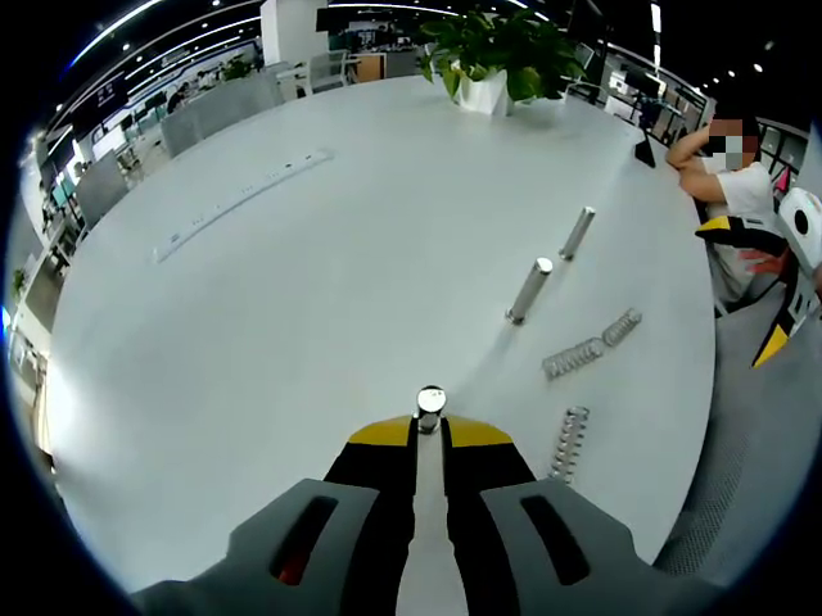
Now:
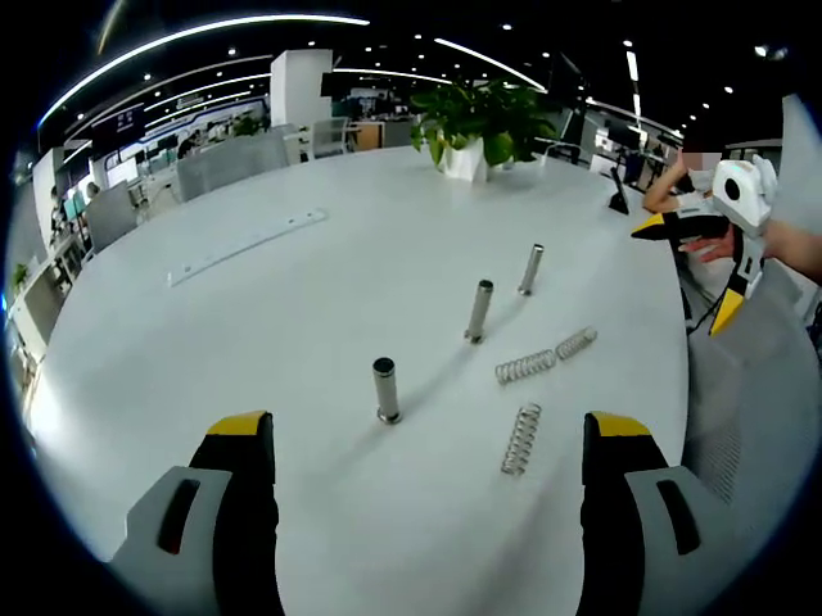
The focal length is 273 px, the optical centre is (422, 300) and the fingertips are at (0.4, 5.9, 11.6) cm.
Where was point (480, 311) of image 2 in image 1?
[530, 294]
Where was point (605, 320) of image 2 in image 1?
[647, 300]
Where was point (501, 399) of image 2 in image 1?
[548, 396]
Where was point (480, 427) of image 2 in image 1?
[529, 430]
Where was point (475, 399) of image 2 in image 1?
[522, 395]
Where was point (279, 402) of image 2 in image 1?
[304, 394]
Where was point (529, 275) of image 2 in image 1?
[574, 239]
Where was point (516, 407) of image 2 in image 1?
[564, 406]
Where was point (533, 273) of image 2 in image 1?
[579, 239]
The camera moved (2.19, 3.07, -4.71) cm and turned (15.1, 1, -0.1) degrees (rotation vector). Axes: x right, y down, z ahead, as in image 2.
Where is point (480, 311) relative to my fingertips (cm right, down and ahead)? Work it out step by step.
Same point in image 1: (530, 294)
Lens distortion: small
Corrected for the turn = (530, 294) rotated by (-15.1, -1, 0.1) degrees = (528, 367)
Parallax in y = 367 - 311 = 56 px
Pixels from centre = 367 - 300 = 67 px
Depth = (focal length * move down - pixels from centre * move ahead) / parallax = (273 * 3.07 - 67 * (-4.71)) / 56 = (838.11 - (-315.57)) / 56 = 1153.68 / 56 = 20.6 cm
Right of the camera = (x - centre x) * depth / focal length = (480 - 422) * 20.6 / 273 = 4.4 cm
Down from the camera = (y - centre y) * depth / focal length = (311 - 300) * 20.6 / 273 = 0.8 cm
From the fingertips = (right, down, depth) - fingertips = (4.4, 0.8, 20.6) - (0.4, 5.9, 11.6) = (4.0, -5.1, 9.0) cm
Between the fingers? no
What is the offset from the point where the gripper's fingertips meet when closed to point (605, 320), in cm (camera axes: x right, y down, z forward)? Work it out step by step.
Same point in image 1: (647, 300)
Lens distortion: too large to triangulate
Depth by eye ~ 25.9 cm
Right of the camera ~ 20.8 cm
Down from the camera ~ 2.3 cm
From the fingertips = (right, down, depth) - fingertips = (20.8, 2.3, 25.9) - (0.4, 5.9, 11.6) = (20.4, -3.6, 14.3) cm
Between the fingers? no
